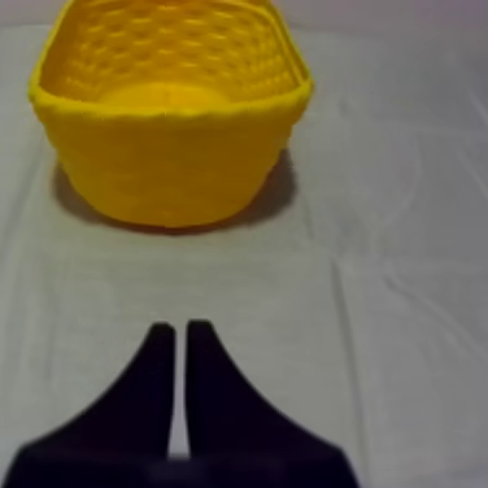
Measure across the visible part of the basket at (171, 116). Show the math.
True size ≈ 15.5 cm
Opposite edges: (36, 114), (301, 114)
Size in the image = 301 - 36 = 265 px
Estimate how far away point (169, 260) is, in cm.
32.1
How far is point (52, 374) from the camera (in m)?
0.263
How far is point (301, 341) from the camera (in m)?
0.286
